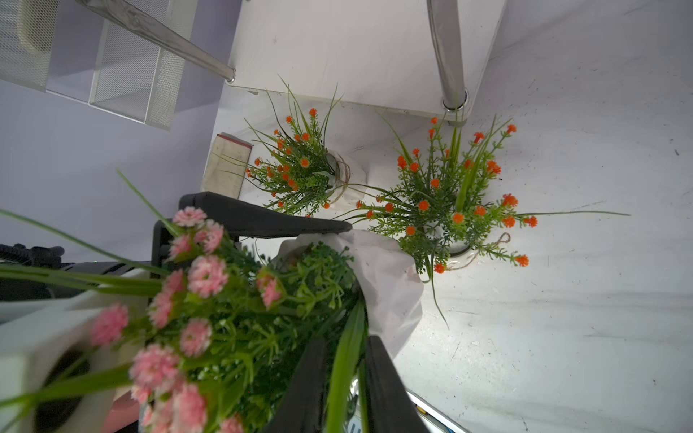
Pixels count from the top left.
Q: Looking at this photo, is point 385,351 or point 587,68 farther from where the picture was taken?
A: point 587,68
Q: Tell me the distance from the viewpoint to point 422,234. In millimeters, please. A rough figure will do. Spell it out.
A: two hundred thirty-five millimetres
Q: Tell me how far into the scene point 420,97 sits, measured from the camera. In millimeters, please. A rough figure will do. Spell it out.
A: three hundred twenty-three millimetres
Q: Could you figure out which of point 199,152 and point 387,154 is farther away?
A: point 199,152
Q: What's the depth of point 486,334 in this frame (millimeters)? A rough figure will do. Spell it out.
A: three hundred twenty-seven millimetres
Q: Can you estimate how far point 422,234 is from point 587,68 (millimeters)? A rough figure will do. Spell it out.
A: two hundred eighty-nine millimetres
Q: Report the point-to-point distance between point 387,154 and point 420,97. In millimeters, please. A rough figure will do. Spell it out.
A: one hundred five millimetres
